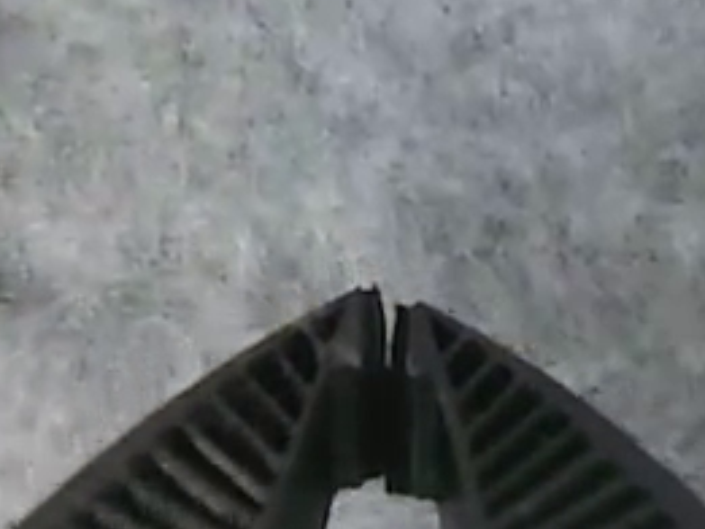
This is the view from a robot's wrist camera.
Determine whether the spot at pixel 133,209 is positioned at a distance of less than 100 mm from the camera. Nope.
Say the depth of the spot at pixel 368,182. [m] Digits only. 0.148
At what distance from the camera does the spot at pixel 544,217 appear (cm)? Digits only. 14.4
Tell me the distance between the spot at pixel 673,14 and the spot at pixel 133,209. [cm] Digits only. 7.0
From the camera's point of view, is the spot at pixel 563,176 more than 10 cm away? Yep.
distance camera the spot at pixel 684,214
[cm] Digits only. 14.0
